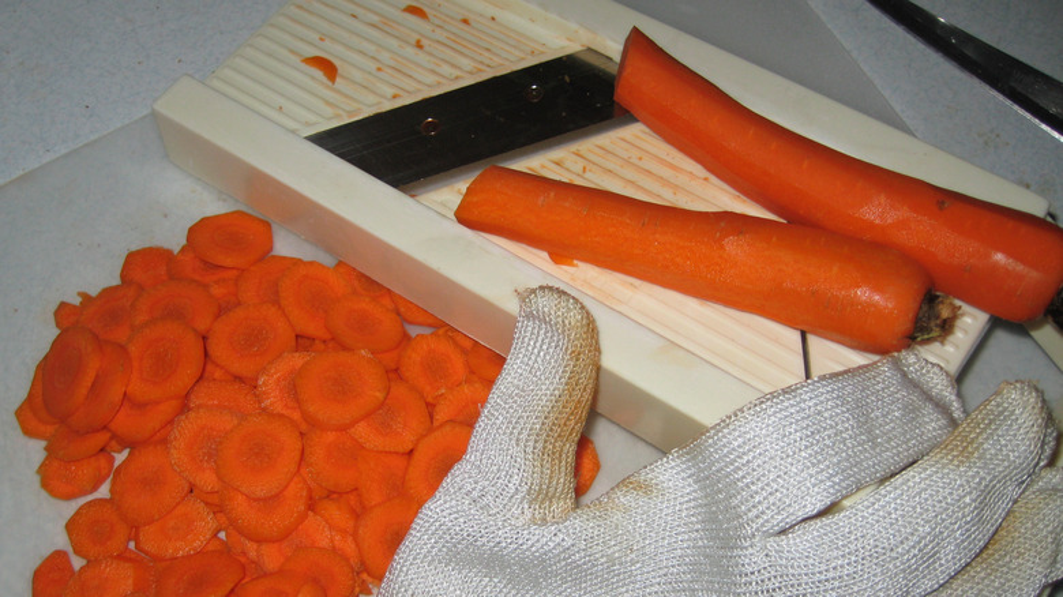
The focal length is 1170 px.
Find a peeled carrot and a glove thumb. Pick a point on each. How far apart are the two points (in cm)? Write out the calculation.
Peeled carrot: pixel (717, 256), depth: about 33.8 cm
Glove thumb: pixel (532, 415), depth: about 29.9 cm
Gap across the image: about 6.8 cm
Depth gap = 33.8 - 29.9 = 3.9 cm
Distance = sqrt(gap across the image^2 + depth gap^2) = sqrt(6.8^2 + 3.9^2) = 7.8 cm
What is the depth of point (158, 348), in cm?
34.9
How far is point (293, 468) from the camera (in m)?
0.343
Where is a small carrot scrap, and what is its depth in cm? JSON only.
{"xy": [340, 389], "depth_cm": 34.5}
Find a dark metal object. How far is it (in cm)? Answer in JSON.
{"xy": [479, 120], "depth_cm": 37.8}
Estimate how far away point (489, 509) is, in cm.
28.7
